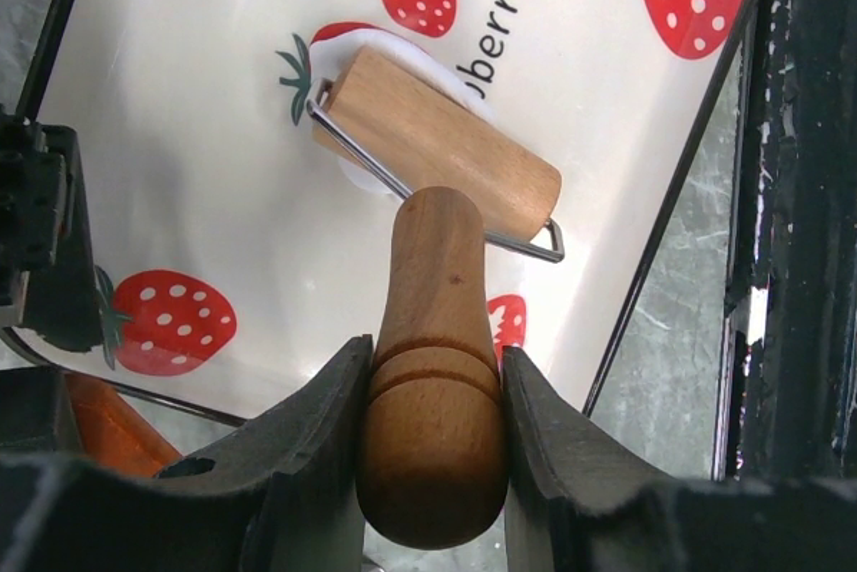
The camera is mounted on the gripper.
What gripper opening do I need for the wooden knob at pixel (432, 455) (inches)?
0.9
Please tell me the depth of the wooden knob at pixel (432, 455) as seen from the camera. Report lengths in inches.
3.9
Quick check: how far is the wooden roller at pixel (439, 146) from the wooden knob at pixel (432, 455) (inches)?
6.6
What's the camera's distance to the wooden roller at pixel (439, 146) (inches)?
9.7
